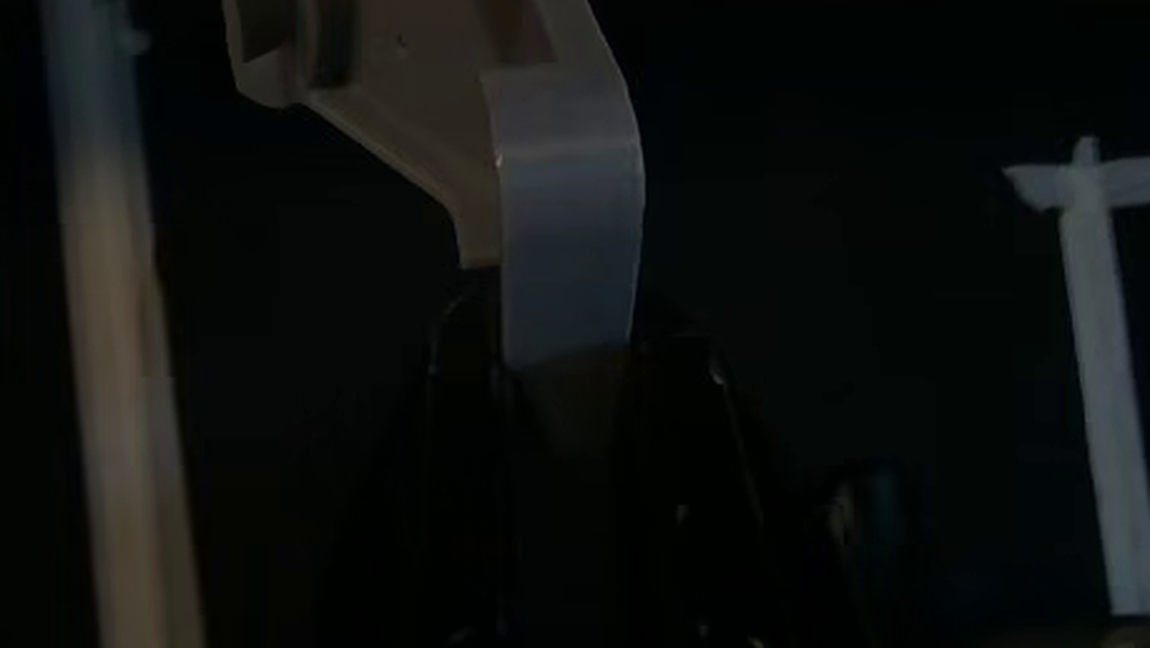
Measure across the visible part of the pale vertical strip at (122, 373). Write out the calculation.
Real size ≈ 5.9 cm
Opposite edges: (77, 378), (167, 369)
Size in the image = √((167 - 77)² + (378 - 369)²) = 90 px
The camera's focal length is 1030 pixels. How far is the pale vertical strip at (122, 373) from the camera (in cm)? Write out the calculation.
Distance from the camera = focal length · real size / size in the image = 1030 · 5.9 / 90 = 67.5 cm
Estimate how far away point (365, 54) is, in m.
0.15
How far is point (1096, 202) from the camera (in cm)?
70.3
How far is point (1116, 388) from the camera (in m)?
0.68
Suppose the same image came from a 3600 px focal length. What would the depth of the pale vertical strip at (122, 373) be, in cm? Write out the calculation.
Distance from the camera = focal length · real size / size in the image = 3600 · 5.9 / 90 = 236.0 cm
